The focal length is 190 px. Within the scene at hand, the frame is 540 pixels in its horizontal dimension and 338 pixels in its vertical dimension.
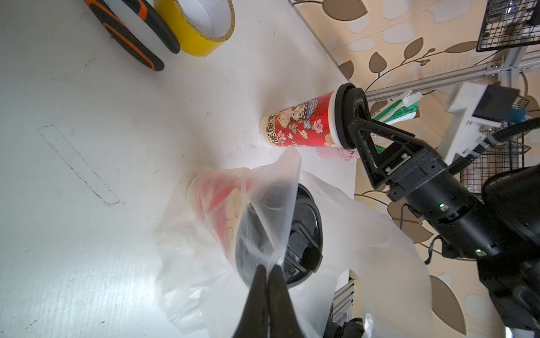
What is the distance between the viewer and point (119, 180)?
213 mm

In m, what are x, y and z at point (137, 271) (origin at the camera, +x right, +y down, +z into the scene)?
(-0.159, 0.117, 0.226)

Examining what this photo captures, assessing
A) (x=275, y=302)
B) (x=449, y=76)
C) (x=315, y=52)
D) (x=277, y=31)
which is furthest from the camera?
(x=449, y=76)

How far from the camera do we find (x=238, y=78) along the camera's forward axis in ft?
1.092

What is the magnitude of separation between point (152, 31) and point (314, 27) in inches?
17.80

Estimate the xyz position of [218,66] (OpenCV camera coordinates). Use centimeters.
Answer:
(-8.3, -15.3, 30.2)

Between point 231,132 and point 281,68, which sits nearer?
point 231,132

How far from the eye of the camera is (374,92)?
78.3 centimetres

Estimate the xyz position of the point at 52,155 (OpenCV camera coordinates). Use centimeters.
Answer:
(-20.5, -1.1, 17.6)

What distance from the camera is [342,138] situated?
27.4cm

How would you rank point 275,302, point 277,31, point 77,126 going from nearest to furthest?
point 275,302 < point 77,126 < point 277,31

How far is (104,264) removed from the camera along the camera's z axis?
204mm

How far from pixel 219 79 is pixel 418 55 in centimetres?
64.3

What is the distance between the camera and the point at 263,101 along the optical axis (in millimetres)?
377

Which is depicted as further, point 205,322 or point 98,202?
point 205,322

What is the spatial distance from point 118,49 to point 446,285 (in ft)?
3.113

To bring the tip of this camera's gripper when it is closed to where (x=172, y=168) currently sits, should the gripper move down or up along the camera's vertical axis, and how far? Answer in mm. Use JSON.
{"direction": "up", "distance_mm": 50}

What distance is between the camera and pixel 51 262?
17.7 centimetres

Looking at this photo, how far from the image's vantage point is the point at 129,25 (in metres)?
0.218

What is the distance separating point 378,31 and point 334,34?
0.379 feet

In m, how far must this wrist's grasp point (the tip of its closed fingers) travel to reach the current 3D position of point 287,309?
0.029

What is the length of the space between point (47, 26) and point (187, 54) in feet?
0.432

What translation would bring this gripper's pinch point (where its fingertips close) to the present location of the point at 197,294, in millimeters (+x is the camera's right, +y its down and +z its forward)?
(-105, 121, 176)

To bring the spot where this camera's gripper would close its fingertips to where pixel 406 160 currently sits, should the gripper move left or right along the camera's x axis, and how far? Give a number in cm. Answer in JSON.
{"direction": "right", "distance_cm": 16.2}

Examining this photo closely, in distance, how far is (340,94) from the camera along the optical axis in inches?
10.69

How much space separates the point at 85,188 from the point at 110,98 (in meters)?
0.093

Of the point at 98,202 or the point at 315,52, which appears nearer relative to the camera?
the point at 98,202
